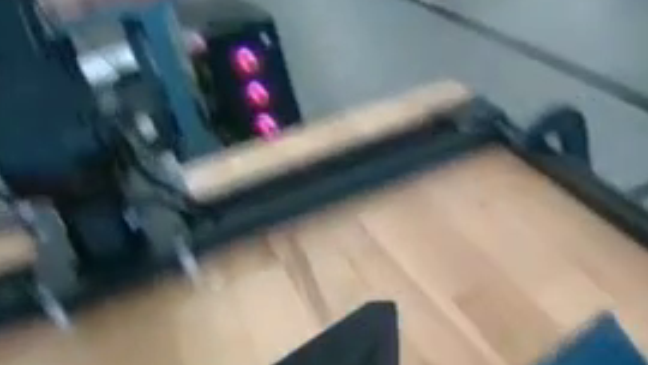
Find out if the spot at (500, 303) is farther than 40 cm from the camera -> Yes
Which is the more faraway one, the spot at (142, 212) or the spot at (330, 349)? Answer in a sentence. -> The spot at (142, 212) is farther.
is the camera less than 200 cm away from the spot at (620, 138) -> No
Of the spot at (594, 82) and the spot at (382, 73), which lies nearer to the camera? Answer in a sentence. -> The nearer one is the spot at (594, 82).
Distance of the spot at (176, 241) from the lens (centimetres)? Tell me briefly. -> Looks like 71.9 cm.
